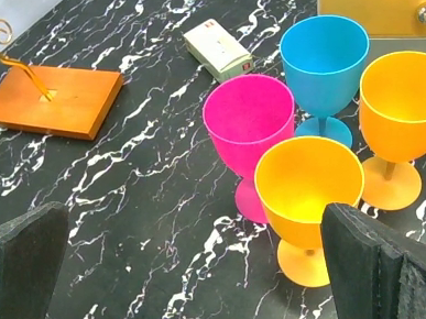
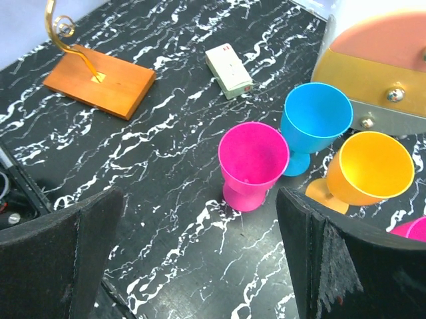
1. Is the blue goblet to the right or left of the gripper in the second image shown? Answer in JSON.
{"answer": "right"}
